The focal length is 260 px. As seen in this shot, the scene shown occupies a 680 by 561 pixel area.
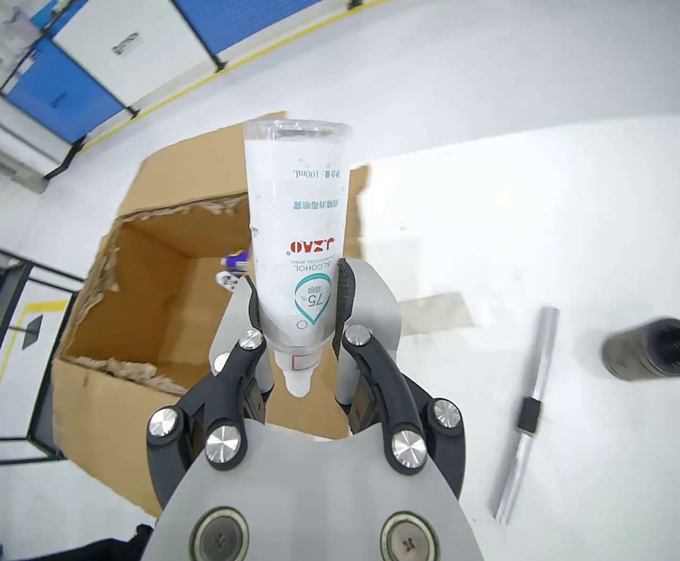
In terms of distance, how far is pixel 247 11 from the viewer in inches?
84.36

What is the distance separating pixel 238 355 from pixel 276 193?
0.05m

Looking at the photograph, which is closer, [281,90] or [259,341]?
[259,341]

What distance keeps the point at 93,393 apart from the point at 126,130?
3.85 meters

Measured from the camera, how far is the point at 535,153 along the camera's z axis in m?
0.35

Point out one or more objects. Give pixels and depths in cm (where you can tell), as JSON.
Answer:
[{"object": "clear alcohol spray bottle", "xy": [296, 222]}, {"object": "dark cylinder", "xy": [644, 349]}, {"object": "metal rod", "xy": [526, 408], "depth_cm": 24.5}]

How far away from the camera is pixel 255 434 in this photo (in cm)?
6.4

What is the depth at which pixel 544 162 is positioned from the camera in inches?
13.37

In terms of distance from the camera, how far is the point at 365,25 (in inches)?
73.59

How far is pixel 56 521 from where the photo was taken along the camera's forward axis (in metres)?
1.27

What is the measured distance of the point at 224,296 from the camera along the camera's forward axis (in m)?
0.47

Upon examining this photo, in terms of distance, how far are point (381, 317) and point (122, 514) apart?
1850mm

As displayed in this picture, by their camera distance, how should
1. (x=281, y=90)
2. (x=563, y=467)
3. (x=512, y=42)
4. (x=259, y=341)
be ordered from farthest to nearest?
1. (x=281, y=90)
2. (x=512, y=42)
3. (x=563, y=467)
4. (x=259, y=341)

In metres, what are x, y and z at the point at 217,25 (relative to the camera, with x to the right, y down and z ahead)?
(-0.972, -2.336, 2.244)

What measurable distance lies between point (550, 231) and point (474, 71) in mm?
1558

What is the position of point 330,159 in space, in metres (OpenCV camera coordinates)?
(0.002, -0.036, 0.079)

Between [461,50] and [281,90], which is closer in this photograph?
[461,50]

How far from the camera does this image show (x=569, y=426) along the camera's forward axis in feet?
0.77
